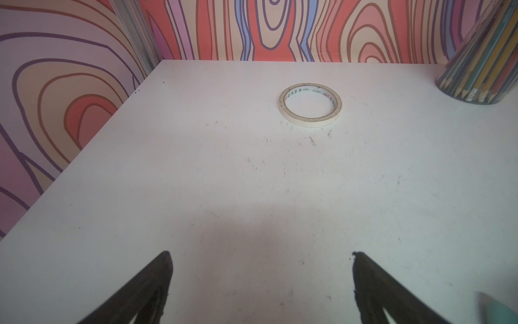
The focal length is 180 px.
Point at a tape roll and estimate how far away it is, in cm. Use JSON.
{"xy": [315, 88], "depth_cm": 29.4}
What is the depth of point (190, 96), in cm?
30.6
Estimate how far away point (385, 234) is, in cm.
16.5
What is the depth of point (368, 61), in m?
0.374
